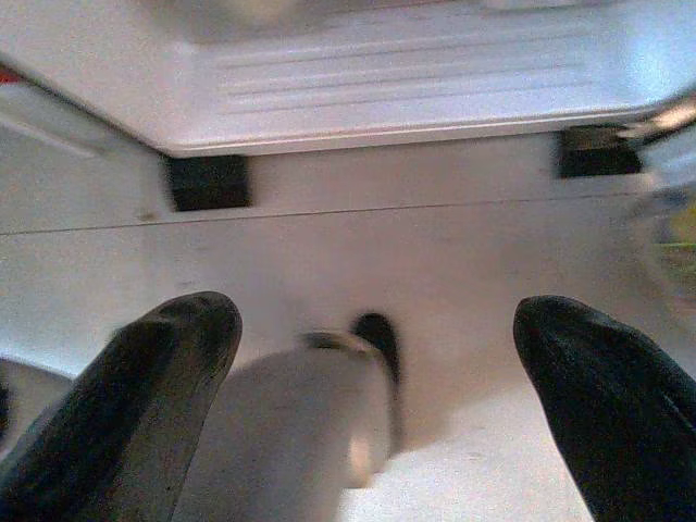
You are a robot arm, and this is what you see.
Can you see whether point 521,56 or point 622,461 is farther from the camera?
Point 521,56
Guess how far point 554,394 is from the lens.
~84 millimeters
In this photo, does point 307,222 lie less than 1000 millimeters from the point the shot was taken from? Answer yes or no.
Yes
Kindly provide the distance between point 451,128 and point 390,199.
~113 millimeters
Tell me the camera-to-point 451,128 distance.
~524 millimeters
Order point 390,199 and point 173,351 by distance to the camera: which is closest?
Point 173,351
